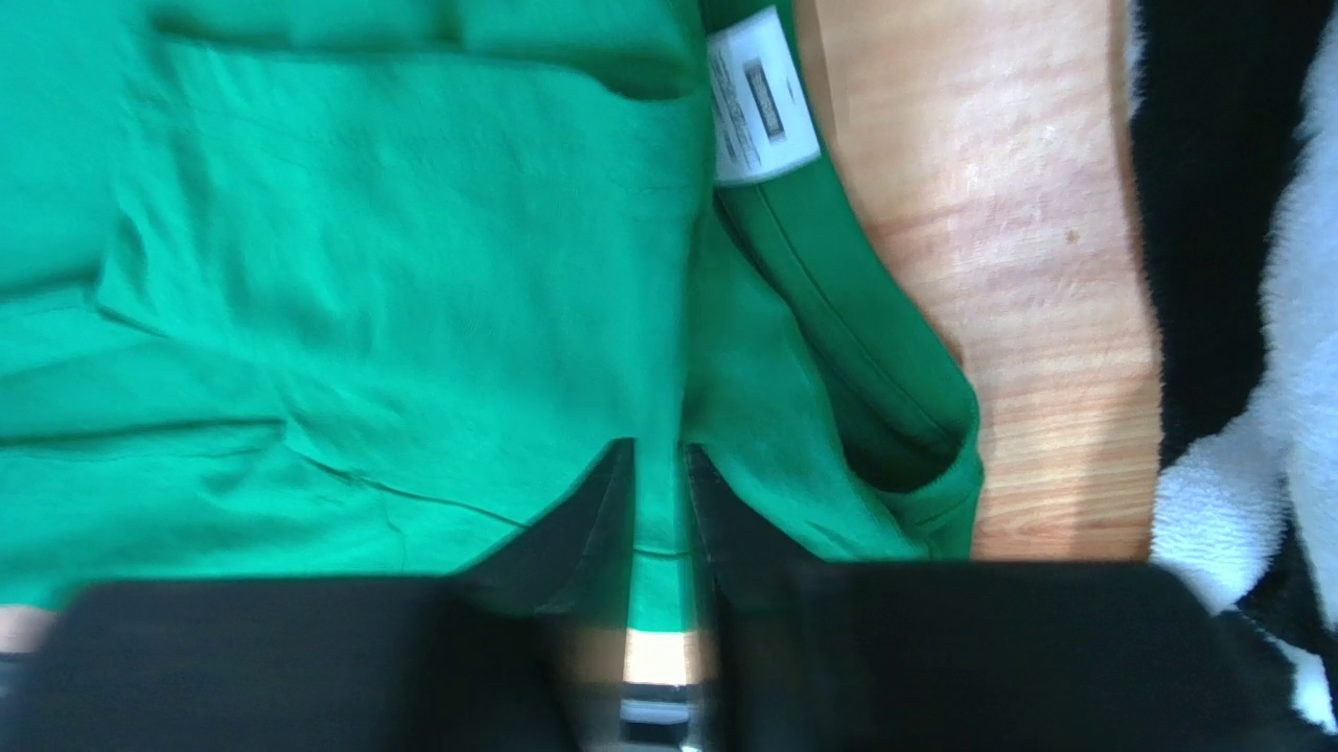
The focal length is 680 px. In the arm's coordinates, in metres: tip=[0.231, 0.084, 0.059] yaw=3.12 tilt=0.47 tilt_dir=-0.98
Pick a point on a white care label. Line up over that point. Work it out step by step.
White care label: at (764, 121)
Going straight down, the gripper lands at: (681, 406)
Gap right in the picture ≈ 0.015 m
Gap up in the picture ≈ 0.064 m
Picture right, in the arm's axes = (cos(yaw), sin(yaw)) = (cos(3.12), sin(3.12)) = (-1.000, 0.022)
Picture up, in the arm's axes = (-sin(yaw), cos(yaw)) = (-0.022, -1.000)
Move = gap right × picture right + gap up × picture up = 0.015 × (-1.000, 0.022) + 0.064 × (-0.022, -1.000) = (-0.016, -0.064) m
Goal = tip + move = (0.231, 0.084) + (-0.016, -0.064) = (0.215, 0.020) m
Distance to move = √((-0.016)² + (-0.064)²) = 0.066 m
Lined up to begin with (within 0.02 m)? 0.066 ≥ 0.02, so no
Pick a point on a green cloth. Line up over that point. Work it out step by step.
Green cloth: at (388, 269)
Going straight down, the gripper lands at: (681, 406)
Gap right in the picture ≈ -0.076 m
Gap up in the picture ≈ 0.029 m
Picture right, in the arm's axes = (cos(yaw), sin(yaw)) = (cos(3.12), sin(3.12)) = (-1.000, 0.022)
Picture up, in the arm's axes = (-sin(yaw), cos(yaw)) = (-0.022, -1.000)
Move = gap right × picture right + gap up × picture up = -0.076 × (-1.000, 0.022) + 0.029 × (-0.022, -1.000) = (0.075, -0.031) m
Goal = tip + move = (0.231, 0.084) + (0.075, -0.031) = (0.306, 0.053) m
Distance to move = √(0.075² + (-0.031)²) = 0.081 m
Lined up to begin with (within 0.02 m)? 0.081 ≥ 0.02, so no
